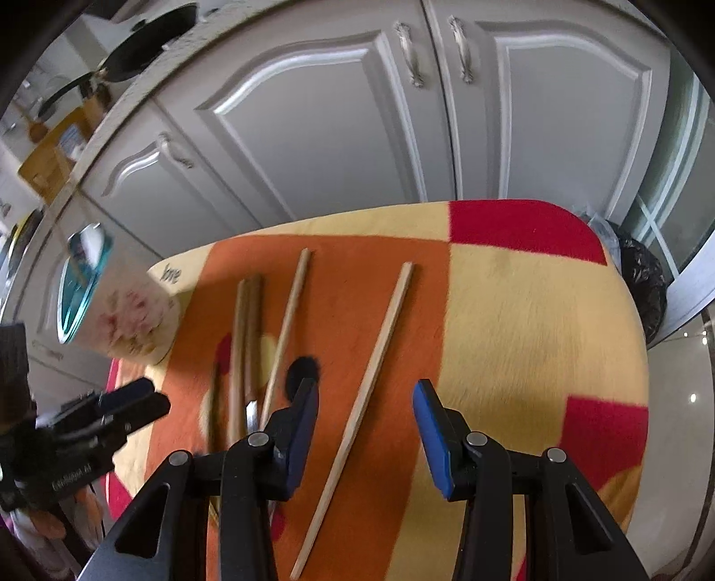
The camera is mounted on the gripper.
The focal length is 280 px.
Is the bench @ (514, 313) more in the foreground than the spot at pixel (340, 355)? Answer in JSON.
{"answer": true}
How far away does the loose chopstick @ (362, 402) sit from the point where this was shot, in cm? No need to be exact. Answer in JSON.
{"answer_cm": 16}
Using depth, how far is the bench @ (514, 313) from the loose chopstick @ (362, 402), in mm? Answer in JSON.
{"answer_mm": 110}
